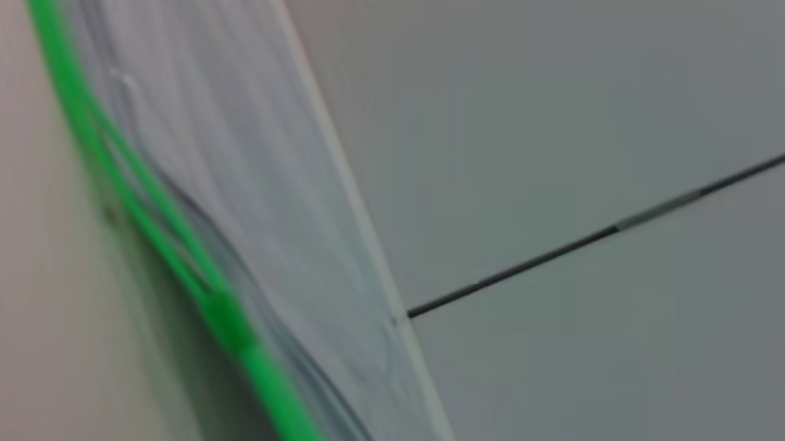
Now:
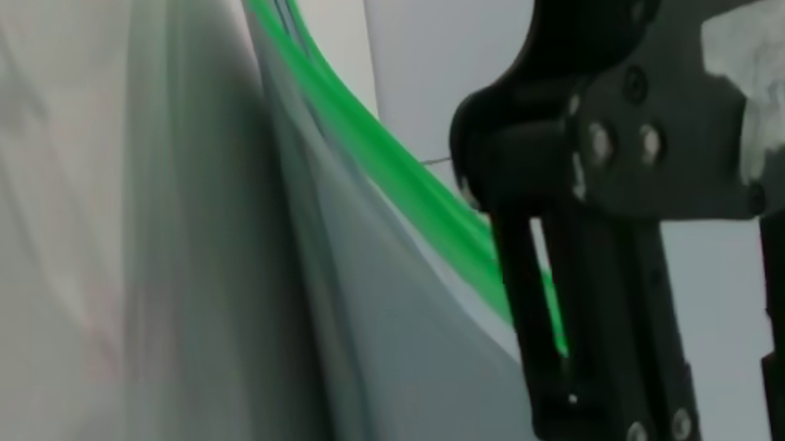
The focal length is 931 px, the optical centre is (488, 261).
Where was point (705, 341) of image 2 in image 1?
out of view
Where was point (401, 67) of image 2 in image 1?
out of view
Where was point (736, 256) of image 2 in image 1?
out of view
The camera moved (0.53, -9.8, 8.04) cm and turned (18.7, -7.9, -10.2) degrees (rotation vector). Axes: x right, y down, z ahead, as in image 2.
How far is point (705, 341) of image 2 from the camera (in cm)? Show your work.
Same point in image 1: out of view, so can't triangulate
Depth by eye: about 47.5 cm
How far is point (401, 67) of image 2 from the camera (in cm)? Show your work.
Same point in image 1: out of view, so can't triangulate
Depth by eye: about 59.4 cm
